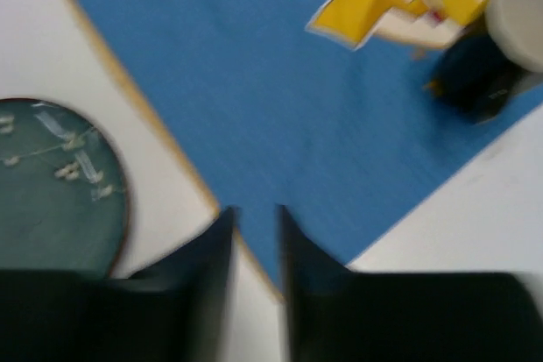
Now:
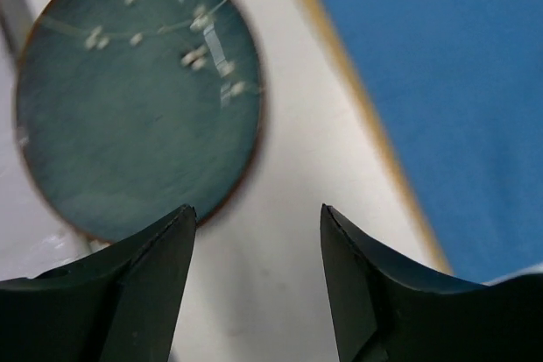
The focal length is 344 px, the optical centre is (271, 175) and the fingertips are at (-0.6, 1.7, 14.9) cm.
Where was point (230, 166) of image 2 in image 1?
[105, 252]
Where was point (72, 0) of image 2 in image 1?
out of view
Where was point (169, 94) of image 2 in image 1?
[46, 202]
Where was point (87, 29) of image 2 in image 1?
out of view
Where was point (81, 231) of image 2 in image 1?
out of view
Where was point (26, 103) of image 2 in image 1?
out of view
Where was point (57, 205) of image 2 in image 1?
out of view
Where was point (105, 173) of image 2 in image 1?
out of view
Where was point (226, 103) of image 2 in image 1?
[97, 203]
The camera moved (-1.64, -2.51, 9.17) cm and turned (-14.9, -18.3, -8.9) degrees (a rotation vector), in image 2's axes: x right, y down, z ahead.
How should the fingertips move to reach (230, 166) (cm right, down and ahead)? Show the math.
Same point in image 1: (105, 252)
Lens distortion: small
Corrected for the turn = (105, 252) rotated by (14.9, 18.3, 8.9) degrees = (225, 142)
Parallax in y = 142 − 166 = -24 px
Pixels from centre = 142 − 175 = -33 px
Depth = (focal length × move down − pixels from centre × move ahead) ÷ parallax = (344 × (-2.51) − (-33) × 9.17) ÷ (-24) = (-863.44 − (-302.61)) ÷ (-24) = -560.83 ÷ (-24) = 23.4 cm
Right of the camera = (x − centre x) × depth ÷ focal length = (230 − 271) × 23.4 ÷ 344 = -2.8 cm
Down from the camera = (y − centre y) × depth ÷ focal length = (166 − 175) × 23.4 ÷ 344 = -0.6 cm
Offset = (right, down, depth) − fingertips = (-2.8, -0.6, 23.4) − (-0.6, 1.7, 14.9) = (-2.2, -2.3, 8.5) cm
Is that point where the fingertips would close? no
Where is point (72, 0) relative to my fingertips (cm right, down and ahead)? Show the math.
Same point in image 1: out of view, so can't triangulate
Estimated depth ≈ 26.2 cm
Right of the camera ≈ -15.4 cm
Down from the camera ≈ -13.5 cm
Offset = (right, down, depth) − fingertips = (-15.4, -13.5, 26.2) − (-0.6, 1.7, 14.9) = (-14.8, -15.2, 11.3) cm
Is that point where the fingertips would close? no
